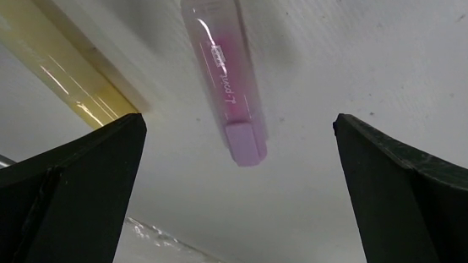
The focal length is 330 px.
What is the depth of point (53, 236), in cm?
8.3
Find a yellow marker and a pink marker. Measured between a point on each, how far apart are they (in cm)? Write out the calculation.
Yellow marker: pixel (12, 16), depth ≈ 14.0 cm
Pink marker: pixel (209, 8), depth ≈ 14.5 cm
Gap across the image ≈ 8.5 cm
Depth gap = 14.5 - 14.0 = 0.5 cm
Straight-line distance = √(gap across the image² + depth gap²) = √(8.5² + 0.5²) = 8.5 cm
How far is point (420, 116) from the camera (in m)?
0.21
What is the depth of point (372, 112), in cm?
20.5
